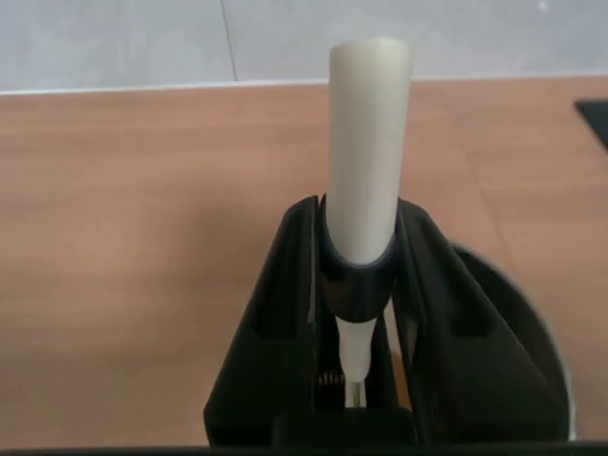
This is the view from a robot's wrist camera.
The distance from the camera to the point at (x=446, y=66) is 64.2cm.
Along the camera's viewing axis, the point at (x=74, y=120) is 56.4cm out.
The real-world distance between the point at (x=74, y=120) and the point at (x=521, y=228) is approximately 59.2cm.
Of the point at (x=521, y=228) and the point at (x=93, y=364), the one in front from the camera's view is the point at (x=93, y=364).
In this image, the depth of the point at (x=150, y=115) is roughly 57.3cm.
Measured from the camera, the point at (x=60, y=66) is 62.9cm away.
